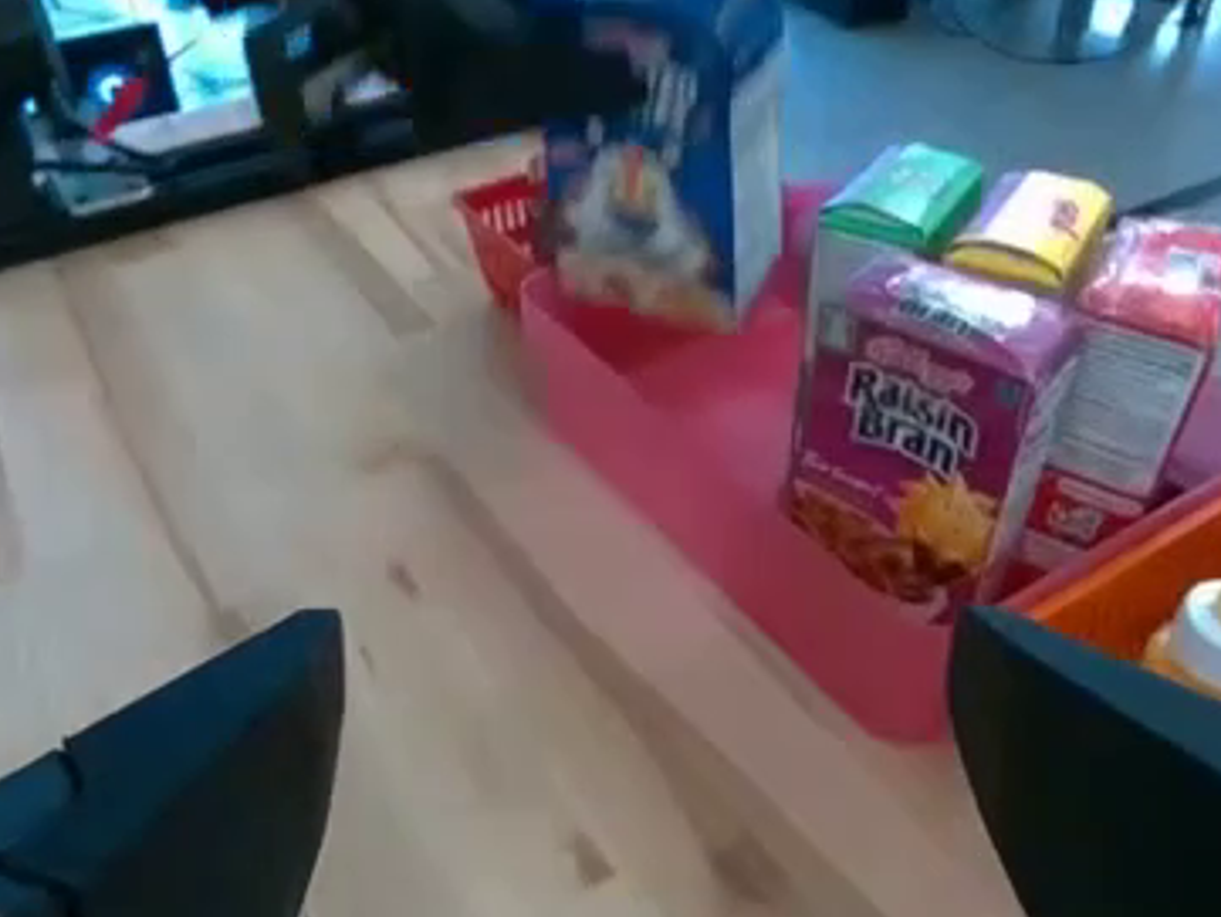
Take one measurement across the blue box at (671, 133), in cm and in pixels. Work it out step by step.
Actual span: about 7.7 cm
Opposite edges: (546, 133), (776, 133)
Span in the image = 776 - 546 = 230 px
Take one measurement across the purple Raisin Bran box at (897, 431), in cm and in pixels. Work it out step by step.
Actual span: about 7.9 cm
Opposite edges: (800, 400), (1035, 475)
Span in the image = sqrt((1035 - 800)^2 + (475 - 400)^2) = 247 px
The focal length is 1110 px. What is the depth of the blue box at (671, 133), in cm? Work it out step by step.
Distance = focal length * actual span / span in the image = 1110 * 7.7 / 230 = 37.2 cm
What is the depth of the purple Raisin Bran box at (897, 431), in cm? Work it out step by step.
Distance = focal length * actual span / span in the image = 1110 * 7.9 / 247 = 35.5 cm
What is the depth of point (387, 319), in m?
0.59
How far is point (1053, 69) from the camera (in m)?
3.06
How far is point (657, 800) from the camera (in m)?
0.35
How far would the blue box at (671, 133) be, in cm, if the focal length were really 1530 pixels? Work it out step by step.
Distance = focal length * actual span / span in the image = 1530 * 7.7 / 230 = 51.2 cm
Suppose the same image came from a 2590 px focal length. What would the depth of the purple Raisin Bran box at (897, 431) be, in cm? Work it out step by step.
Distance = focal length * actual span / span in the image = 2590 * 7.9 / 247 = 82.8 cm
